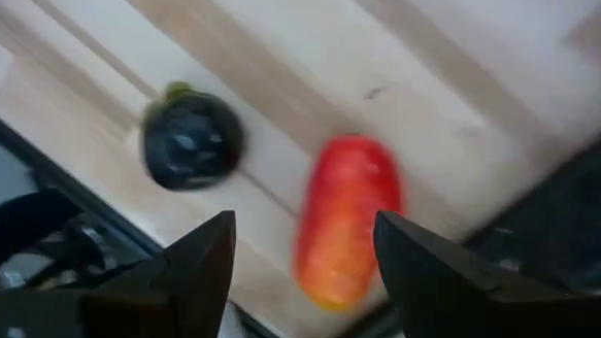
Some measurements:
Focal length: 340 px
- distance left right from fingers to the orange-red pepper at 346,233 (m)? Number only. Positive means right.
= 0.030
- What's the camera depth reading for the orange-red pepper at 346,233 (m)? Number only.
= 0.193
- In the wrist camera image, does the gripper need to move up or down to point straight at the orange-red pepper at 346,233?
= down
